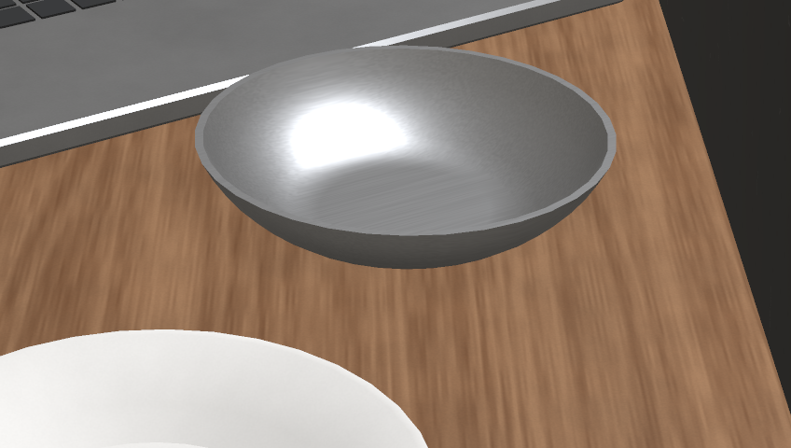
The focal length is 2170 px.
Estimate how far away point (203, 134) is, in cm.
77.5
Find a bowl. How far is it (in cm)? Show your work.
Position in the image: (405, 153)
Edges: (200, 157), (613, 157)
Apparent size = 613 - 200 = 413 px
Physical size ≈ 14.5 cm
Distance from the camera = focal length · physical size / apparent size = 2170 · 14.5 / 413 = 76.2 cm
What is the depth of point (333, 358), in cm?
71.1
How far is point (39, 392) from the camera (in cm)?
66.4
